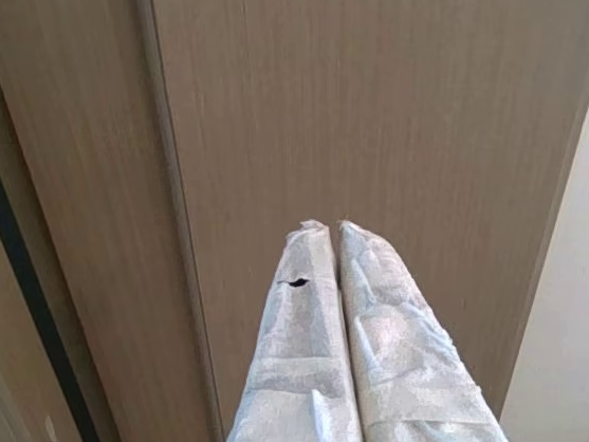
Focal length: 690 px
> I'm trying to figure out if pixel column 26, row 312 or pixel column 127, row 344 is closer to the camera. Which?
pixel column 26, row 312
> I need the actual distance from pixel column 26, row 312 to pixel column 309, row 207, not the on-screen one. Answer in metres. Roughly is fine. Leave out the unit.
0.16
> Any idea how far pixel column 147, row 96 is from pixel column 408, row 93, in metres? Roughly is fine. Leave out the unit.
0.12
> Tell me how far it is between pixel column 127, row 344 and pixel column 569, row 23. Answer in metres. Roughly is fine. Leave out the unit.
0.29
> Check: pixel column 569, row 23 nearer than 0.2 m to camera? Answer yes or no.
no
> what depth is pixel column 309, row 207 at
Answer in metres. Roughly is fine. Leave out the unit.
0.34
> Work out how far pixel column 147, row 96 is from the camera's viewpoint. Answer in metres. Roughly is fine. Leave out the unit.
0.32
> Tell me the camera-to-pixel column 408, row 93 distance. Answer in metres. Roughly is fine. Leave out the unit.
0.31
